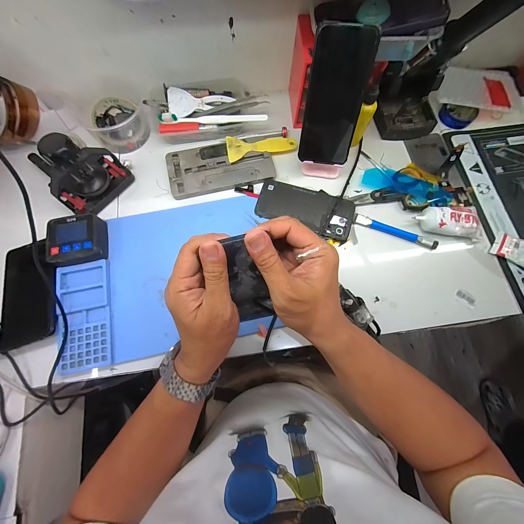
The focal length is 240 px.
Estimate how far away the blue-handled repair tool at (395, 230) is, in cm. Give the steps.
Edges: (354, 218), (437, 247)
Real size across the line of sight ~ 14.3 cm
Size in the image = sqrt((437 - 354)**2 + (247 - 218)**2) = 88 px
Depth = focal length * real size / size in the image = 240 * 14.3 / 88 = 39.0 cm
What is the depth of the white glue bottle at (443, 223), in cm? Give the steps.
Edges: (412, 217), (481, 228)
Real size across the line of sight ~ 11.1 cm
Size in the image = sqrt((481 - 412)**2 + (228 - 217)**2) = 70 px
Depth = focal length * real size / size in the image = 240 * 11.1 / 70 = 38.1 cm
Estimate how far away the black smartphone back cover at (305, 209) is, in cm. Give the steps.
Edges: (259, 193), (352, 225)
Real size across the line of sight ~ 16.3 cm
Size in the image = sqrt((352 - 259)**2 + (225 - 193)**2) = 98 px
Depth = focal length * real size / size in the image = 240 * 16.3 / 98 = 39.9 cm
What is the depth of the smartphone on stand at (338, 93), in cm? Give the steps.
Edges: (350, 23), (328, 164)
Real size across the line of sight ~ 20.2 cm
Size in the image = sqrt((350 - 328)**2 + (164 - 23)**2) = 143 px
Depth = focal length * real size / size in the image = 240 * 20.2 / 143 = 33.9 cm
